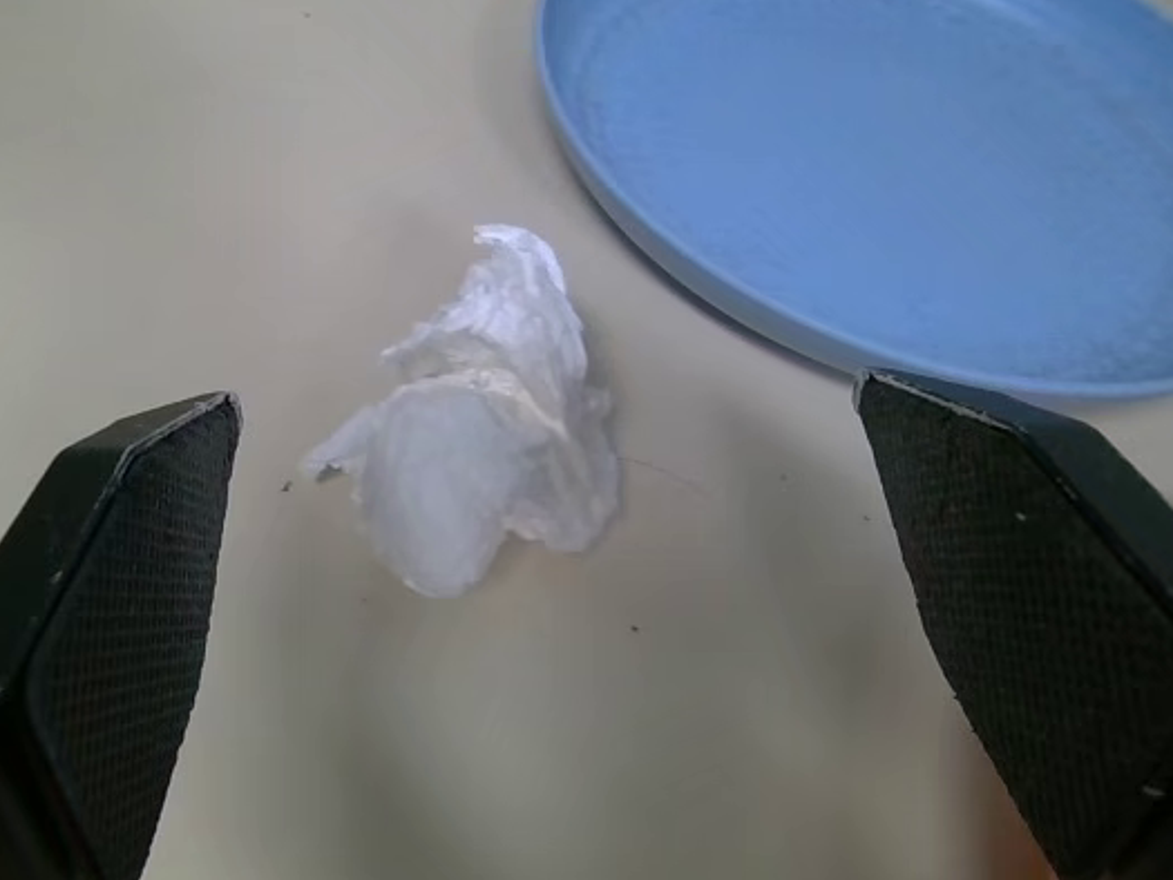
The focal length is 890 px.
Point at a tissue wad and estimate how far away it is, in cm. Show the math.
Location: (485, 450)
Edge pixels: (396, 570), (581, 326)
Span in pixels = √((581 − 396)² + (570 − 326)²) = 306 px
Actual span ≈ 5.2 cm
Distance = focal length × actual span ÷ span in pixels = 890 × 5.2 ÷ 306 = 15.1 cm
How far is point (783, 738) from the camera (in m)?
0.138
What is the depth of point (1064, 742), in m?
0.067
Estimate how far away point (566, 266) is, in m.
0.203
